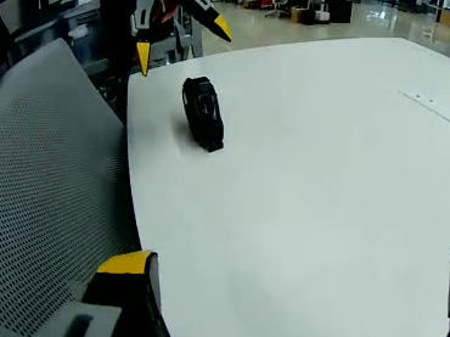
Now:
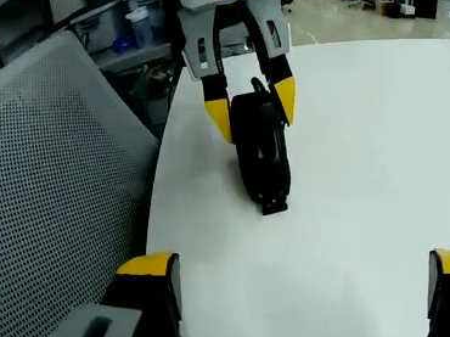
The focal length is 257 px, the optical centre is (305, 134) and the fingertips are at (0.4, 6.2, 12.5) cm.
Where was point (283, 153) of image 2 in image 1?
[219, 116]
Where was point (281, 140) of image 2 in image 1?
[216, 104]
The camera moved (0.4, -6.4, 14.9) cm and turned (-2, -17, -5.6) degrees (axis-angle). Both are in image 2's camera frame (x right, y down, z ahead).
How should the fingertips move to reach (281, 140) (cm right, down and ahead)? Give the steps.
Same point in image 1: (216, 104)
Lens distortion: small
Without the rotation = (216, 104) rotated by (2, 17, 5.6) degrees = (299, 92)
Disparity in y = 92 − 140 = -48 px
Pixels from centre = 92 − 134 = -42 px
Depth = (focal length × move down − pixels from centre × move ahead) ÷ disparity = (257 × (-6.4) − (-42) × 14.9) ÷ (-48) = (-1644.8 − (-625.8)) ÷ (-48) = -1019 ÷ (-48) = 21.2 cm
Right of the camera = (x − centre x) × depth ÷ focal length = (281 − 305) × 21.2 ÷ 257 = -2.0 cm
Down from the camera = (y − centre y) × depth ÷ focal length = (140 − 134) × 21.2 ÷ 257 = 0.5 cm
Offset = (right, down, depth) − fingertips = (-2.0, 0.5, 21.2) − (0.4, 6.2, 12.5) = (-2.4, -5.7, 8.7) cm
Between the fingers? no
